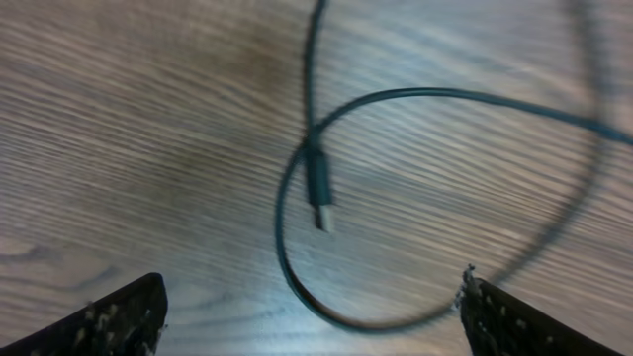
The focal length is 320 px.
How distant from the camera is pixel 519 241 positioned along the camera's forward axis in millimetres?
178

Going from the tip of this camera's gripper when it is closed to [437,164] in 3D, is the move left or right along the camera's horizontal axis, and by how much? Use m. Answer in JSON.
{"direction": "right", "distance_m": 0.063}

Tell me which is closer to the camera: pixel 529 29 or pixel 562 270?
pixel 529 29

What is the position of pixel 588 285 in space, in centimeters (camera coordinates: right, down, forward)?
(15.9, 6.3, 18.6)

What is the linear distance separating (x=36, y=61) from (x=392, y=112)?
16.9 centimetres

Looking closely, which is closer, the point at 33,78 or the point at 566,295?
the point at 33,78

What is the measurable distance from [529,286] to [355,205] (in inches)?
4.54

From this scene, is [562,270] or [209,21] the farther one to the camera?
[562,270]

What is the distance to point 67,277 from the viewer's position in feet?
0.568

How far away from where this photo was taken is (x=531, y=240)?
17.8 centimetres

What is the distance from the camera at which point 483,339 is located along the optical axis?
0.276ft

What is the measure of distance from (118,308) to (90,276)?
129 millimetres

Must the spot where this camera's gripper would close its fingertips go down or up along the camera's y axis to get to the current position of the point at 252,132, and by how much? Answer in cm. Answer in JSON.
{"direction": "up", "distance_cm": 5.7}

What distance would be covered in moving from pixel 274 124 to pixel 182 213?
0.067 metres

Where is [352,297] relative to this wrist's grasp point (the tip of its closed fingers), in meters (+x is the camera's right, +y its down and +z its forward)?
(0.021, 0.034, 0.087)

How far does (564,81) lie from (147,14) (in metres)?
0.202

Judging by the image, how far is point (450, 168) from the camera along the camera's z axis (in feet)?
0.547

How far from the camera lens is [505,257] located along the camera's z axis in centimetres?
18.0

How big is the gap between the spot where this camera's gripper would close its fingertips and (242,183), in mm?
85

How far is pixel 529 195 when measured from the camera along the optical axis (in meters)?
0.172

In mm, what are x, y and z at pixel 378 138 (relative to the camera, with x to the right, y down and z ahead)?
(31, -20, 162)

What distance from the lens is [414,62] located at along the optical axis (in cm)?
15.4

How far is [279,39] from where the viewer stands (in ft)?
0.490

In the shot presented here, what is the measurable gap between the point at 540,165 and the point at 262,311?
6.73 inches

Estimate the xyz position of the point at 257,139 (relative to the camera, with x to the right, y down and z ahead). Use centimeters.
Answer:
(-3.0, -1.9, 16.0)
